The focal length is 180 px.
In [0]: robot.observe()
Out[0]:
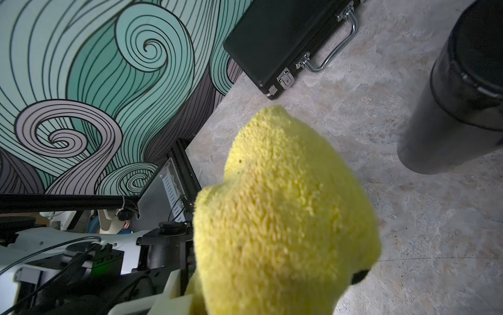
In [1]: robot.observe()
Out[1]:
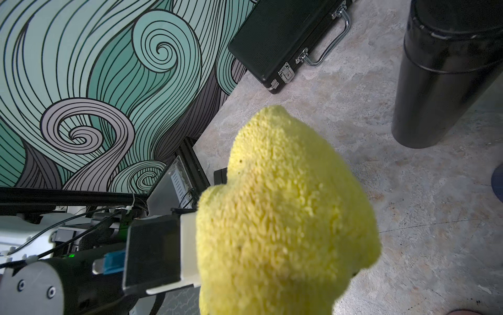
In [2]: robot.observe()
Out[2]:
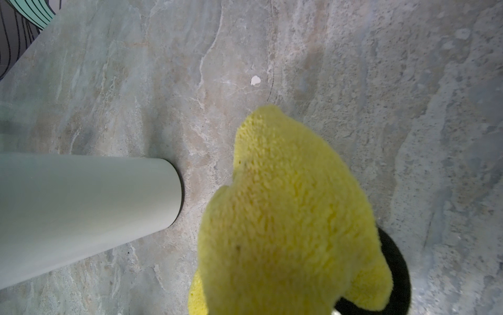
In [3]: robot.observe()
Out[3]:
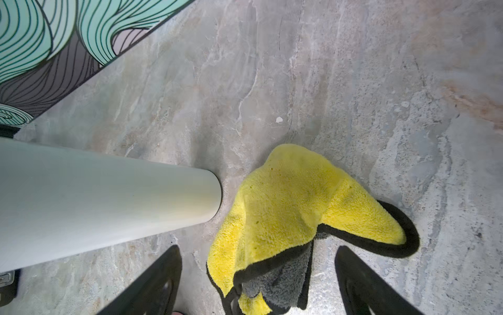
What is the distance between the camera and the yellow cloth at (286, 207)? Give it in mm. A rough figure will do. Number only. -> 135
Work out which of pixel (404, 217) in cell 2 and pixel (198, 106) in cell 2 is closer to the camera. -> pixel (404, 217) in cell 2
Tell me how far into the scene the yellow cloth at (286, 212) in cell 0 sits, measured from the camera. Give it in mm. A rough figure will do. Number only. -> 53
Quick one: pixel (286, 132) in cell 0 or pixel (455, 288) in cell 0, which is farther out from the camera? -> pixel (455, 288) in cell 0
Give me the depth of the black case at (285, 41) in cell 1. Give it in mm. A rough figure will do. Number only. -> 381
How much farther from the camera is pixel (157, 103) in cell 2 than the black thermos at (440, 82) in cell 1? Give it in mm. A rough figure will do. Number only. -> 52
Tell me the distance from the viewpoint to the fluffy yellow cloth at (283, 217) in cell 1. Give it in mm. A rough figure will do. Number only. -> 52
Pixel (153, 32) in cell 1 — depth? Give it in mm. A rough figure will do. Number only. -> 408
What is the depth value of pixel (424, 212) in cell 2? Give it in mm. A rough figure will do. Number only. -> 99
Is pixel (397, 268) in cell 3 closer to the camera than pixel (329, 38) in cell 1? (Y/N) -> Y.
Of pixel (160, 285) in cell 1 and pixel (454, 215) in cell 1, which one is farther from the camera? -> pixel (454, 215) in cell 1
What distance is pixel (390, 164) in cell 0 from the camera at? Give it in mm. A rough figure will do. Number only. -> 275
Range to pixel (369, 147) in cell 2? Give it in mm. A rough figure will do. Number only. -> 111
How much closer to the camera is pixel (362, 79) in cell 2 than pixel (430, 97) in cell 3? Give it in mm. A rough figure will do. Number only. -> 48
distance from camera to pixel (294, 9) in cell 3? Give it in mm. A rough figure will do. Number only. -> 234
